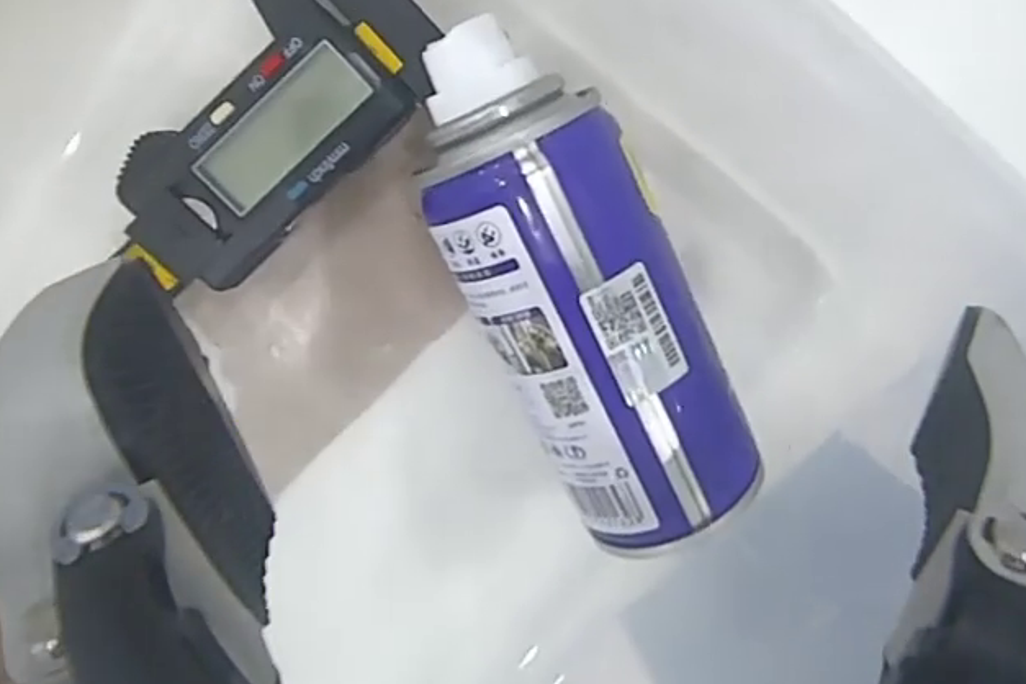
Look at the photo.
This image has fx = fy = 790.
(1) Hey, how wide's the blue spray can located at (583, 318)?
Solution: 1.6 in.
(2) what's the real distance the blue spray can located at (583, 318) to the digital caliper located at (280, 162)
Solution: 2.9 in.
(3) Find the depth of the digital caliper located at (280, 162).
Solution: 6.5 in.
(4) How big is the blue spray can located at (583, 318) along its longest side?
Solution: 4.4 in.
